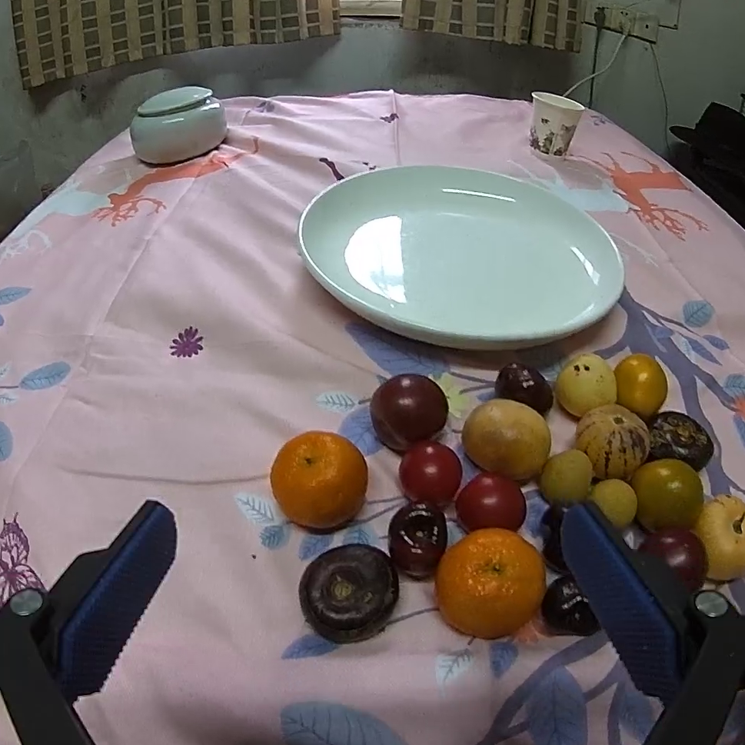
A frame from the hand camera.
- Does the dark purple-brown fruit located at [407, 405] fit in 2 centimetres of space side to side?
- No
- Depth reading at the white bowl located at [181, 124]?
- Roughly 52.1 centimetres
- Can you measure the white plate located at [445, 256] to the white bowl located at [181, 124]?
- Roughly 40.8 centimetres
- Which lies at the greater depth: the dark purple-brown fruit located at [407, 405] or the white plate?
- The white plate
